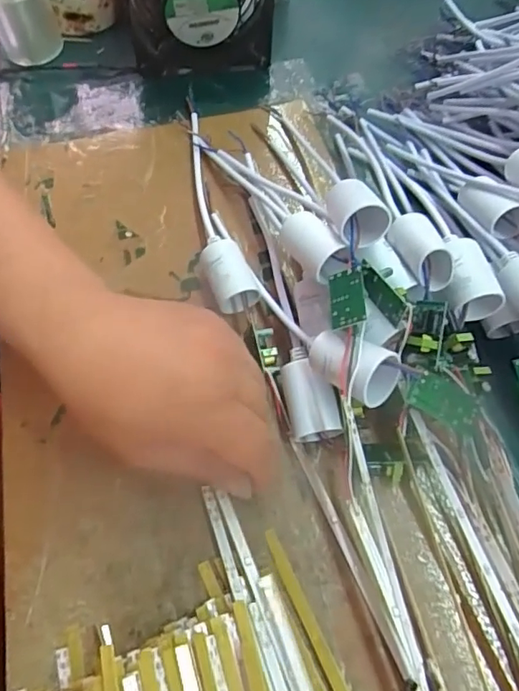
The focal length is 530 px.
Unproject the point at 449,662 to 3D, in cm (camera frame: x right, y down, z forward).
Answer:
(8.9, 14.7, 27.9)

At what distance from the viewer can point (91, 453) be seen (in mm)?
317

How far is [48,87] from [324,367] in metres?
0.372

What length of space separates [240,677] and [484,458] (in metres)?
0.161

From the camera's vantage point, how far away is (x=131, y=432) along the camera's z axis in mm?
253

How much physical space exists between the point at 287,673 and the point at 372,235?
222 millimetres

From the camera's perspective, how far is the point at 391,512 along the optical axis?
12.27 inches

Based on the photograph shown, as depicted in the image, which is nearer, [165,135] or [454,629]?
[454,629]

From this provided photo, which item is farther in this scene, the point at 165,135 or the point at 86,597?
the point at 165,135

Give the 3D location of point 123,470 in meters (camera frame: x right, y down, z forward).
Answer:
(-0.078, 0.070, 0.311)

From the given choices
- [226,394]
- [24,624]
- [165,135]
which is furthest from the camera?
[165,135]

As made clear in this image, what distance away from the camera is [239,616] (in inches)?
10.80

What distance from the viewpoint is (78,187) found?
393 mm

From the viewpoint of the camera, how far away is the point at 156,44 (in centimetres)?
43.2

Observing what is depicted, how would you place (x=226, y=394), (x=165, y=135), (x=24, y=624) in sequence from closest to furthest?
1. (x=226, y=394)
2. (x=24, y=624)
3. (x=165, y=135)

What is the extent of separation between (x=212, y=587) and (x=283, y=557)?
4.0 centimetres

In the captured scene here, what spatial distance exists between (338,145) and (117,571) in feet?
1.109

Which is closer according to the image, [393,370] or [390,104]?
[393,370]

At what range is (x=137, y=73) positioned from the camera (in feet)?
1.480

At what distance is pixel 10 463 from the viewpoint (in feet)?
1.042

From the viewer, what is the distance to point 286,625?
0.278 metres

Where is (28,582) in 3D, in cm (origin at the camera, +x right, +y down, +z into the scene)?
(-12.2, 12.2, 29.0)

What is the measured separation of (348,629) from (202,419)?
13.6 cm
